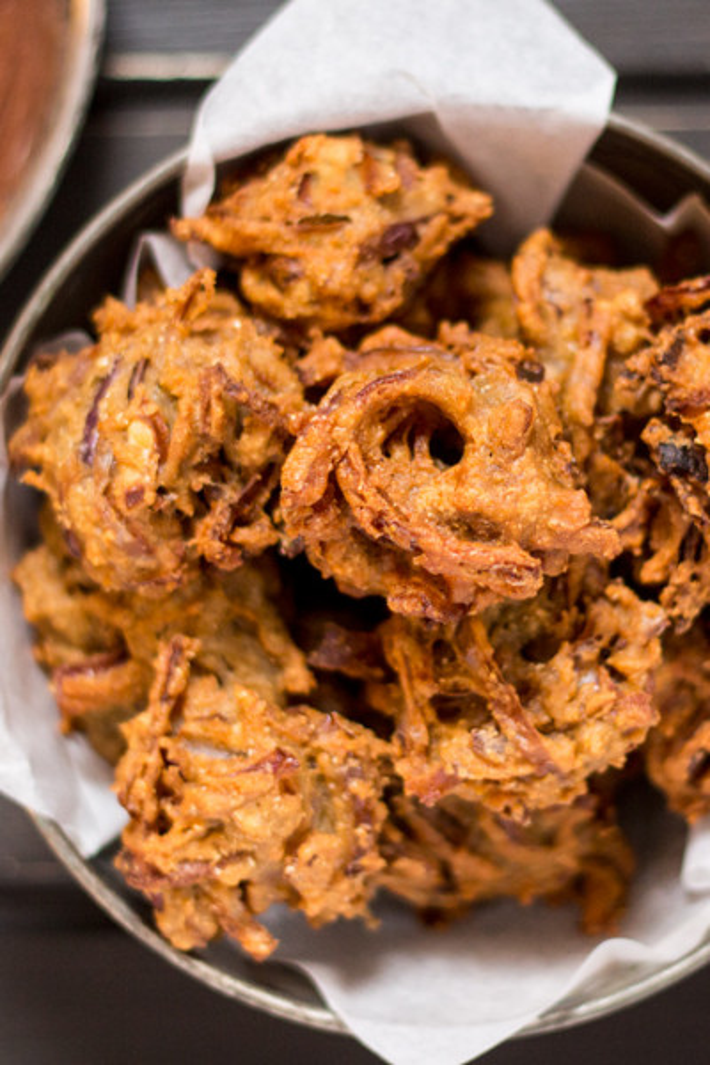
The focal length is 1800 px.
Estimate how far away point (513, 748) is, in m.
0.358
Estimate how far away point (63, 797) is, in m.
0.401
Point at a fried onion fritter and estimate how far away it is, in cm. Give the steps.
Location: (437, 480)
Edges: (299, 441), (615, 533)
Span in the image = √((615 - 299)² + (533 - 441)²) = 329 px
Actual span ≈ 6.2 cm
Distance from the camera = focal length × actual span / span in the image = 1800 × 6.2 / 329 = 33.9 cm
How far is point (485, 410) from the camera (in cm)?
34.1
